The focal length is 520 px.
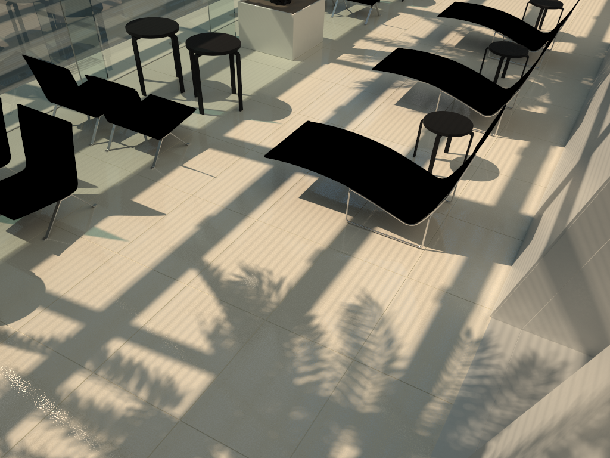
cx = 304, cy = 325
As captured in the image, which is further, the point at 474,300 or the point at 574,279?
the point at 474,300

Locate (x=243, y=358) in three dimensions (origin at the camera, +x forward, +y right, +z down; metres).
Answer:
(4.07, -0.48, 0.26)

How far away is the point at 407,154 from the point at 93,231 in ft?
12.2

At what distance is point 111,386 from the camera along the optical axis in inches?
151

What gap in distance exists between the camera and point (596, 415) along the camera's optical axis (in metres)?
1.60

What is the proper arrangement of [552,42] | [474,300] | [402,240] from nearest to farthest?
[474,300] < [402,240] < [552,42]

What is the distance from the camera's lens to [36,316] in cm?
428

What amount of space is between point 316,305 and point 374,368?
0.80 metres

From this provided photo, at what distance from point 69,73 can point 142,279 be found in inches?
105

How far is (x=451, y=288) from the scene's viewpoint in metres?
4.71

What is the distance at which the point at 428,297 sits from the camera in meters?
4.61

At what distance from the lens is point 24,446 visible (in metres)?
3.49

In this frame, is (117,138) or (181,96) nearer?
(117,138)

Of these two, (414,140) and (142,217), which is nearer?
(142,217)

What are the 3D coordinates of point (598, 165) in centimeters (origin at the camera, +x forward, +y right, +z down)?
(382, 216, -118)

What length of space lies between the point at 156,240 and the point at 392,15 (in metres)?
7.51

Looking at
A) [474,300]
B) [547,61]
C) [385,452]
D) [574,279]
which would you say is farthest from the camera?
[547,61]

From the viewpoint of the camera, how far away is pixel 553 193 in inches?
202

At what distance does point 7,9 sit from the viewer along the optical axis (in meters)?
5.73

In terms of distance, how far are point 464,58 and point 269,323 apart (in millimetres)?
6637

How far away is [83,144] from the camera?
6169 mm

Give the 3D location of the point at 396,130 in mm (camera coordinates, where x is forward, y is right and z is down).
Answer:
(6687, 1177, -2506)

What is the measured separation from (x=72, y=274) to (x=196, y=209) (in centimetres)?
142
